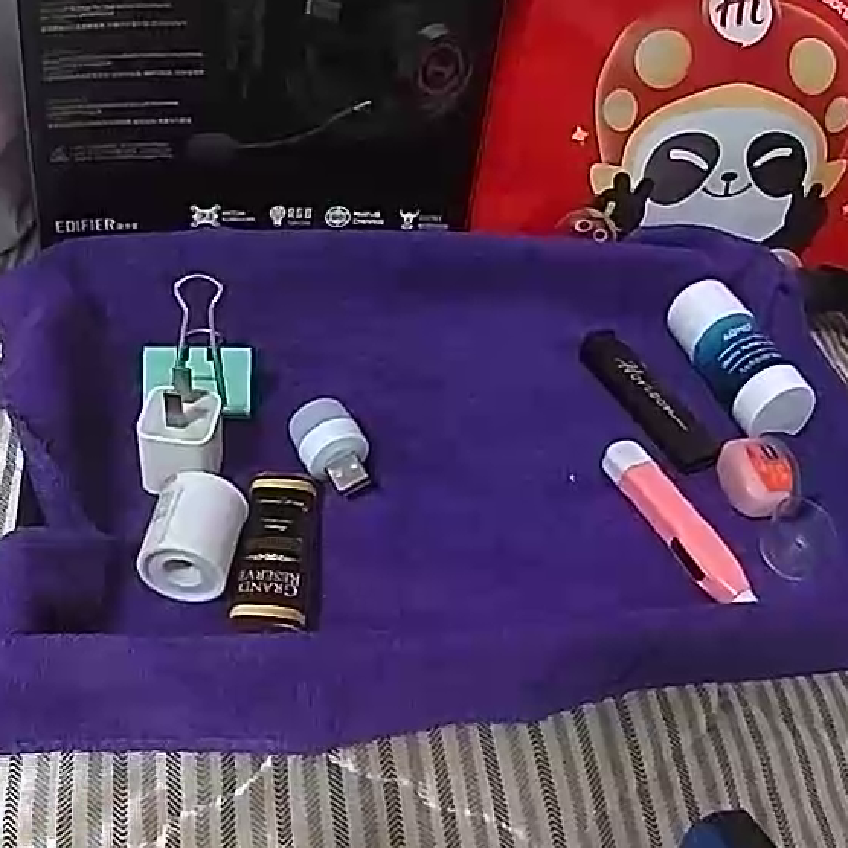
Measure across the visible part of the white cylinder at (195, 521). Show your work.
Physical size: about 4.1 cm
Opposite edges: (174, 598), (209, 473)
Apparent size = sqrt((209 - 174)^2 + (598 - 473)^2) = 130 px
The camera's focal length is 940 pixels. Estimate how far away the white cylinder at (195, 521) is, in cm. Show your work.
Depth = focal length * physical size / apparent size = 940 * 4.1 / 130 = 29.6 cm
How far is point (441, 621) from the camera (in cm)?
30.1
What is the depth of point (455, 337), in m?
0.40
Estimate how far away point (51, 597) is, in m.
0.27
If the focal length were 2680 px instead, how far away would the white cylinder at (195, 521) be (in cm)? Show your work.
Depth = focal length * physical size / apparent size = 2680 * 4.1 / 130 = 84.5 cm
